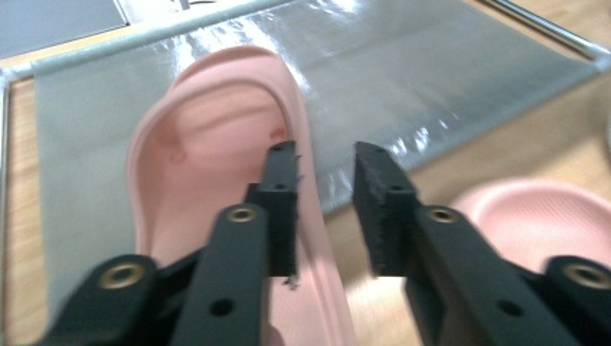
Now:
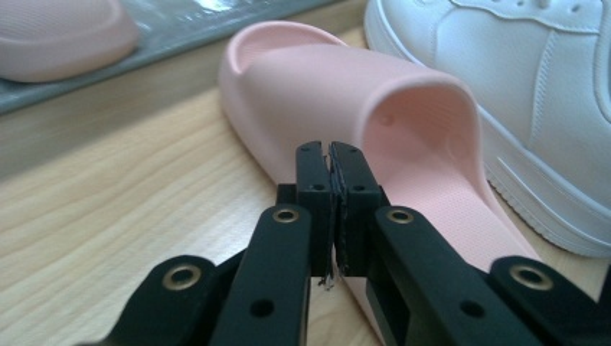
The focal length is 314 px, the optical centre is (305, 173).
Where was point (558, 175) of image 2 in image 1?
out of view
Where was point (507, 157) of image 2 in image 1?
out of view
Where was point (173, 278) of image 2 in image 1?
on the gripper
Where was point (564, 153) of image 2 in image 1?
out of view
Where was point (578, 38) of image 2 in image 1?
out of view
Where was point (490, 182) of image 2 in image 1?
out of view
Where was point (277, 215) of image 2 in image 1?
on the gripper
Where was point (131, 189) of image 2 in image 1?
out of view
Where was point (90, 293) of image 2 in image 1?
out of view
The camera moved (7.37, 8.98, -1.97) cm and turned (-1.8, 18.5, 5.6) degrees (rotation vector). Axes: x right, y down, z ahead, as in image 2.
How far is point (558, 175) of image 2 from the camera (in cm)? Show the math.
In image 1: out of view, so can't triangulate
Depth ≈ 17.2 cm
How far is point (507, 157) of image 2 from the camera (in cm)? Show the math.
In image 1: out of view, so can't triangulate
Depth ≈ 19.4 cm
